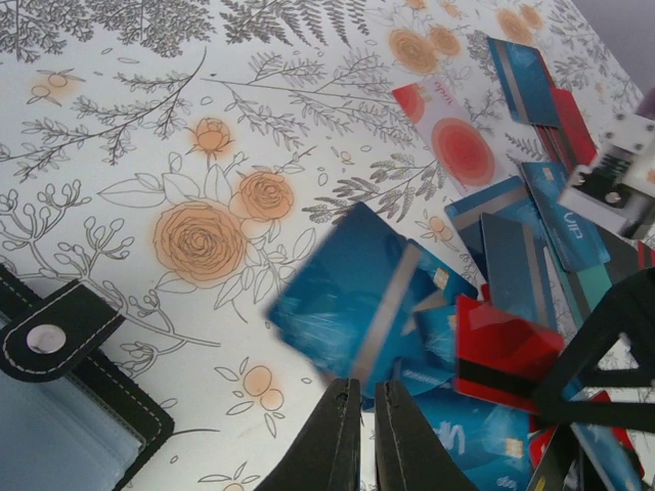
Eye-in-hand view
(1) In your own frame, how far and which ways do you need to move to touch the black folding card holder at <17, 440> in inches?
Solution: left 4.2 inches, then down 1.5 inches, then forward 0.9 inches
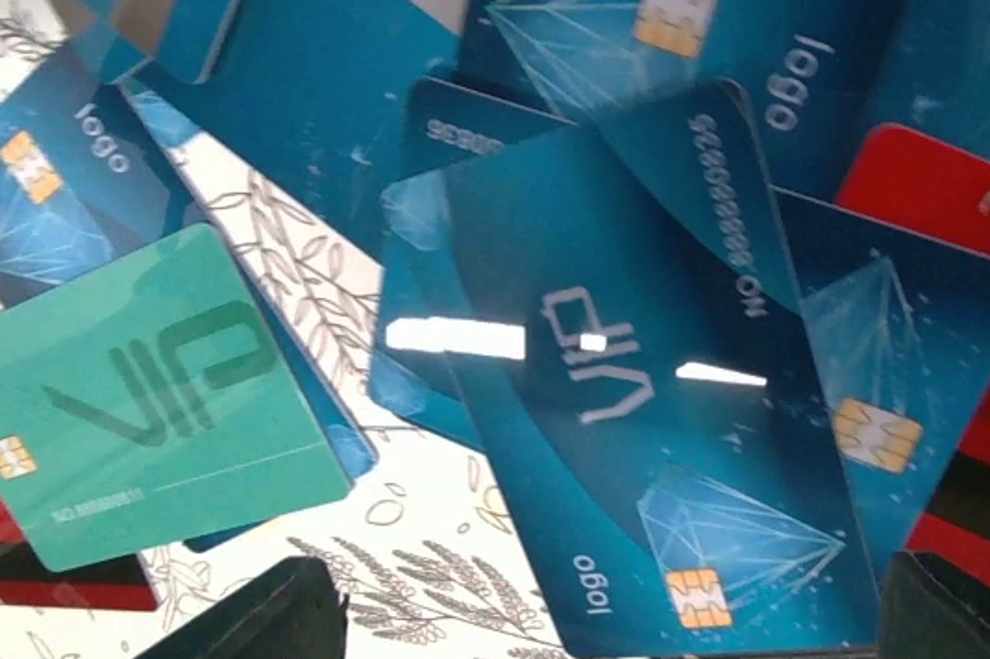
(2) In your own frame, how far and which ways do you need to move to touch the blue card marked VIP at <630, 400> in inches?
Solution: right 0.0 inches, then up 0.4 inches, then forward 1.1 inches
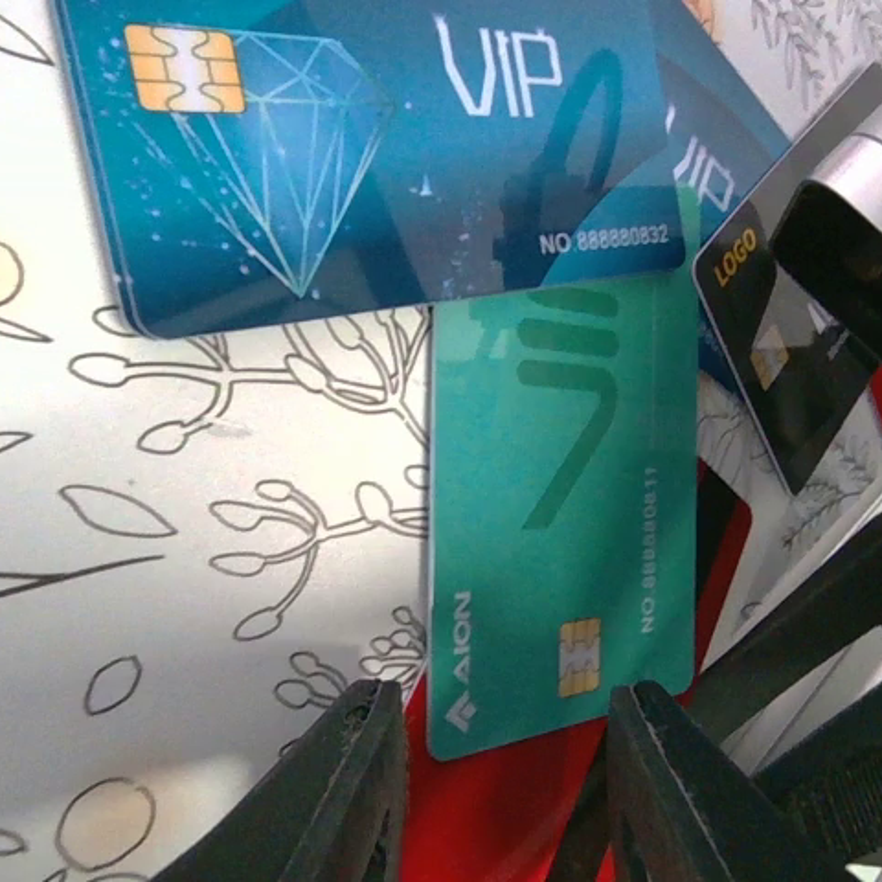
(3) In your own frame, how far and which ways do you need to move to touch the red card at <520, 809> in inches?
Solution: right 0.1 inches, then down 0.9 inches, then forward 0.3 inches
